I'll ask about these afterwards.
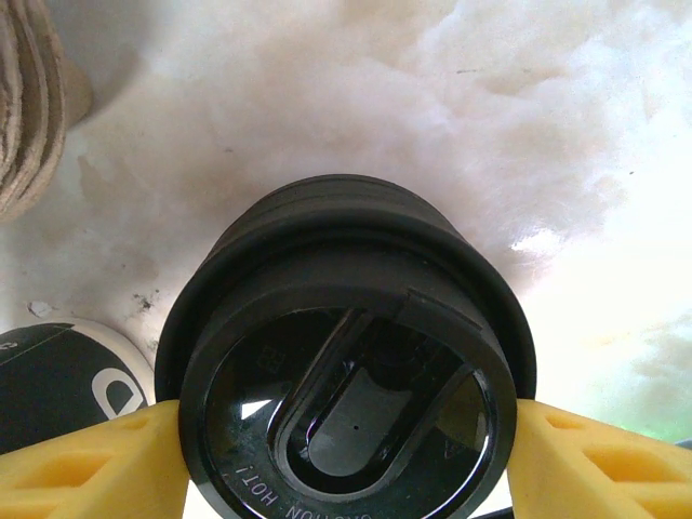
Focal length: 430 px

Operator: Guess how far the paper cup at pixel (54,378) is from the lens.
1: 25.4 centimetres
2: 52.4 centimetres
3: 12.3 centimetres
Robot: 3
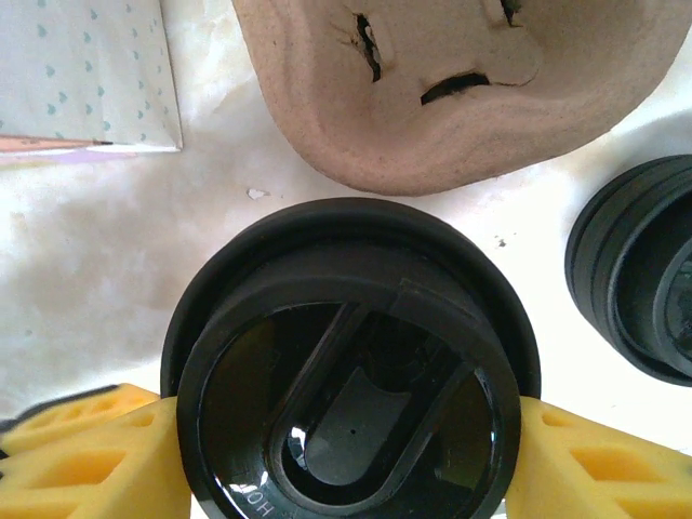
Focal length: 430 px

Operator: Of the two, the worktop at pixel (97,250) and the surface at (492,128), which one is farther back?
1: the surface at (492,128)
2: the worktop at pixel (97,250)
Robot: 2
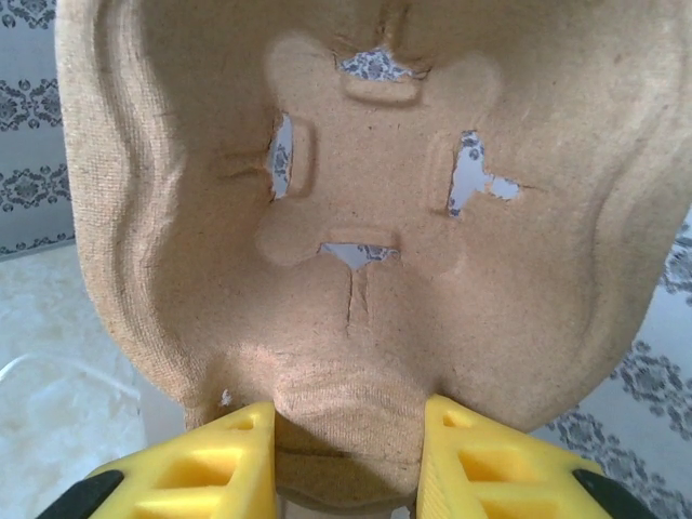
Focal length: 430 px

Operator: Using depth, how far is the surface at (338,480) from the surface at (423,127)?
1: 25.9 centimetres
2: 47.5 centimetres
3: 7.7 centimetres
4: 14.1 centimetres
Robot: 3
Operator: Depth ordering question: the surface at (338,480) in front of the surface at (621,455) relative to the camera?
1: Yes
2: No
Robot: 1
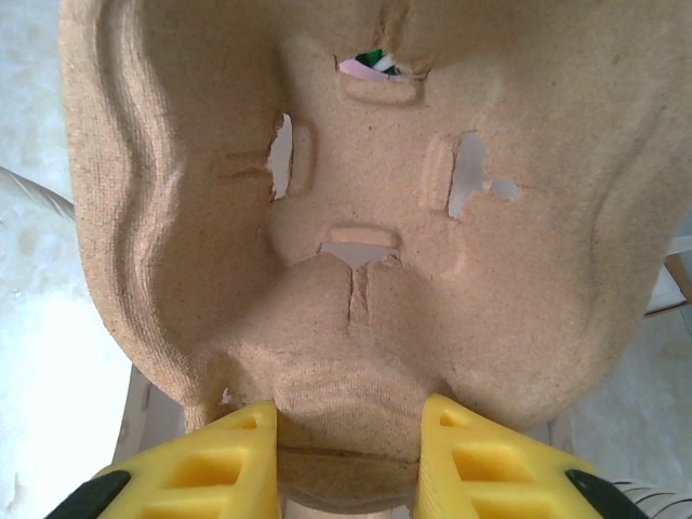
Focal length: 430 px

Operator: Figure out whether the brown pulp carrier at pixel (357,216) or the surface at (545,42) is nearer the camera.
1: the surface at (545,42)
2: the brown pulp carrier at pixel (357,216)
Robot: 1
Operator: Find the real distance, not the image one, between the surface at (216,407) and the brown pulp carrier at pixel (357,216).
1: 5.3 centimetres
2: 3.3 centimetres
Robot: 1
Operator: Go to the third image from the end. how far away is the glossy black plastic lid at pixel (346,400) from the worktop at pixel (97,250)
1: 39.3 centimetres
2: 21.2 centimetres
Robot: 2
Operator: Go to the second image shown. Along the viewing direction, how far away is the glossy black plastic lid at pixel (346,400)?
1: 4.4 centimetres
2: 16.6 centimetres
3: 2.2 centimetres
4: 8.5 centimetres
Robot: 4
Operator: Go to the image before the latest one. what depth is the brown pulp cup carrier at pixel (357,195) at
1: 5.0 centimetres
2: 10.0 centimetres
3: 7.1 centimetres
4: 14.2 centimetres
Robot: 2
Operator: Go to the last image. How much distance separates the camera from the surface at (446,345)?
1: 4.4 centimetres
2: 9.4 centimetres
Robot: 2
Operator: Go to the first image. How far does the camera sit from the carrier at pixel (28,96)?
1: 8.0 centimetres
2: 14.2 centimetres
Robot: 1
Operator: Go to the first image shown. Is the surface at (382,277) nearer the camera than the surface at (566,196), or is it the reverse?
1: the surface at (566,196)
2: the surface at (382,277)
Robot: 2
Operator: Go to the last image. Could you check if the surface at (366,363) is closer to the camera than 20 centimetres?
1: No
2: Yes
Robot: 2
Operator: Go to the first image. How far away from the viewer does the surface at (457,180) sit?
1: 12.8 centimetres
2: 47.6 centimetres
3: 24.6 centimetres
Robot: 1
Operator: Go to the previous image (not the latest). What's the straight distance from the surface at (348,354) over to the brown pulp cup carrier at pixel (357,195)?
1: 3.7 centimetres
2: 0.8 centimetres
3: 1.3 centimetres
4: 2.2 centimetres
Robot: 1
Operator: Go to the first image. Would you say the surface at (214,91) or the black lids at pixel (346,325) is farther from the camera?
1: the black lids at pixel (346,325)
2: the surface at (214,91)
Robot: 2
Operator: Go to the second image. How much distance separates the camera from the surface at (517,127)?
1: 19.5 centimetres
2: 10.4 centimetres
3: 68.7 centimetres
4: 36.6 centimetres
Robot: 2
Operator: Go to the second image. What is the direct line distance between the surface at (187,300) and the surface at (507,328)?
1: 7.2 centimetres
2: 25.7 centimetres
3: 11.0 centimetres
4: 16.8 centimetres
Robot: 1
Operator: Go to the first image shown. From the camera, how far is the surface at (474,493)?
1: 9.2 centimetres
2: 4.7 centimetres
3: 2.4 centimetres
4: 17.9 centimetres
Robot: 1
